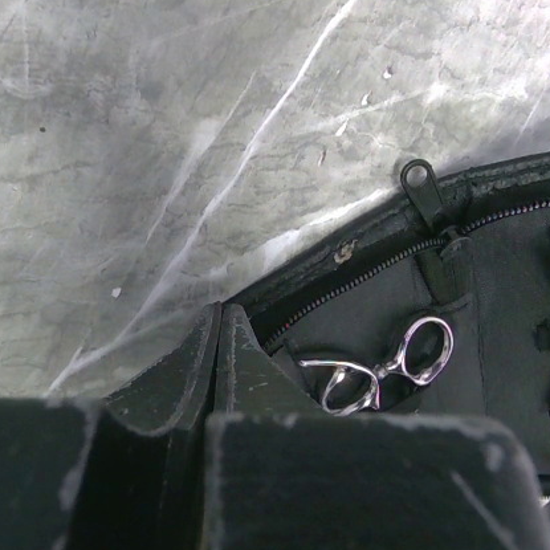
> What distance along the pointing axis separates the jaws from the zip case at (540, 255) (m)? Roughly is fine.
Around 0.04 m
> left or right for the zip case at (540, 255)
Right
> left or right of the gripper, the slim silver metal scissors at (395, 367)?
Right
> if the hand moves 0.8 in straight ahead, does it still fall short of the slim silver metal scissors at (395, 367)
No
